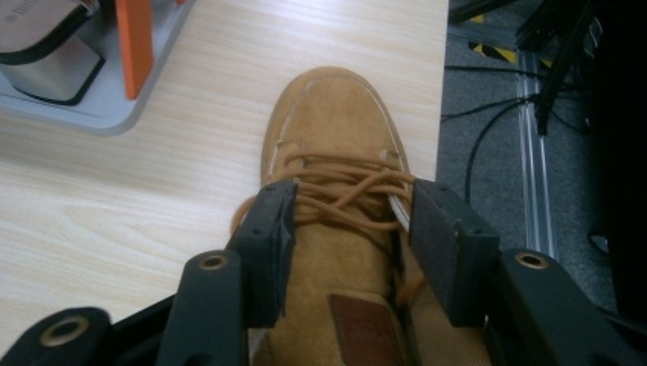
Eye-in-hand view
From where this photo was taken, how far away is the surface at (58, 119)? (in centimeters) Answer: That's 25.6 cm.
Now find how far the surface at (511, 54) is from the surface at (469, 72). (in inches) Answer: About 8.1 in.
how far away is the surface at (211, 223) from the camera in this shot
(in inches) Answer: The camera is 10.0 in from the surface at (211, 223).
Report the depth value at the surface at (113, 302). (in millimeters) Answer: 229 mm from the camera.
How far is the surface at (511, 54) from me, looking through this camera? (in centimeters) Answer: Roughly 122.6 cm.
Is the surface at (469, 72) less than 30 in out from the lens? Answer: No
